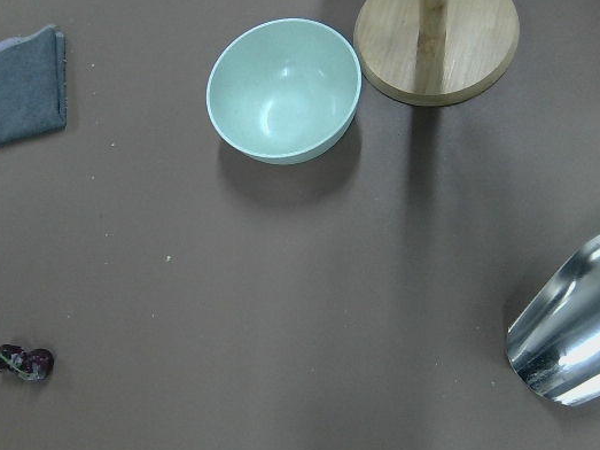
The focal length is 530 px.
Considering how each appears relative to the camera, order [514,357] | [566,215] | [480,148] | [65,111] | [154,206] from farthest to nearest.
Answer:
[65,111] > [154,206] > [480,148] > [566,215] > [514,357]

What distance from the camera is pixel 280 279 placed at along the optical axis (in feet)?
1.515

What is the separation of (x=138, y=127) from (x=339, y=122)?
8.18 inches

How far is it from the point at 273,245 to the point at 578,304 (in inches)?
9.80

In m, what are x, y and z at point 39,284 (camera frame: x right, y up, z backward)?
(-0.246, -0.056, -0.509)

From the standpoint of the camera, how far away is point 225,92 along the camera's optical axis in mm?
478

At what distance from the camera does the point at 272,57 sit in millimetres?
496

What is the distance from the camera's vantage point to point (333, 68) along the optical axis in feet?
1.567

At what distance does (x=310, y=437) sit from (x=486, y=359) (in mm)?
152

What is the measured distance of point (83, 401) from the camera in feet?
1.526

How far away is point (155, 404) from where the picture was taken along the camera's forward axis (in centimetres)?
45.1

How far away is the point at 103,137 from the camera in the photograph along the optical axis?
0.545 metres

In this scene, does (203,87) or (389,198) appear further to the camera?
(203,87)

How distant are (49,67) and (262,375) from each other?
0.398 meters

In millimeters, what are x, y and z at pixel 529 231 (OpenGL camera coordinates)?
(188, -5, -430)

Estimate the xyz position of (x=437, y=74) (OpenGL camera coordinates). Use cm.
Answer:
(12.4, 13.6, -47.7)

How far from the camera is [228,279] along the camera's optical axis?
47.2 centimetres

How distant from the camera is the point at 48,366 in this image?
0.475m

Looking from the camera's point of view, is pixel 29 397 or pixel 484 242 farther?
pixel 29 397

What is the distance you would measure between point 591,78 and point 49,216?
0.520m

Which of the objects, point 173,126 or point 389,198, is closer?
point 389,198

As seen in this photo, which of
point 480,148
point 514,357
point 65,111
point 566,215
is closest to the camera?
point 514,357

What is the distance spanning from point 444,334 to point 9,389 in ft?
1.270
